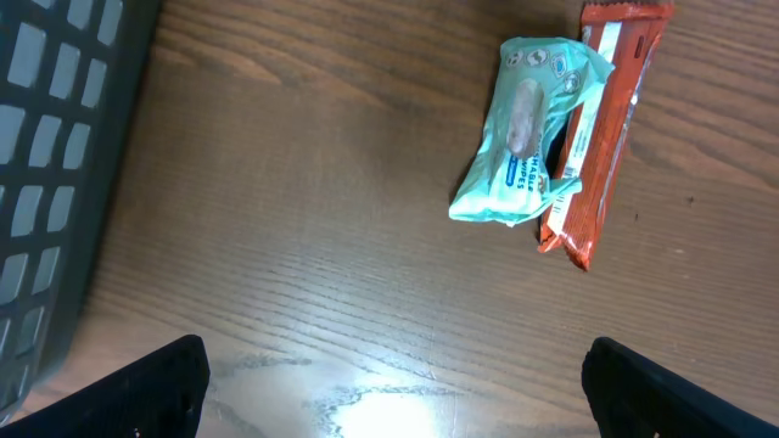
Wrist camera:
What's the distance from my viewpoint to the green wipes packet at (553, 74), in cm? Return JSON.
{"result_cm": 22.3}
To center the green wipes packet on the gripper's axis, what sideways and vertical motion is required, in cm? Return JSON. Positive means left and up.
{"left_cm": -9.2, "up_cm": 4.8}
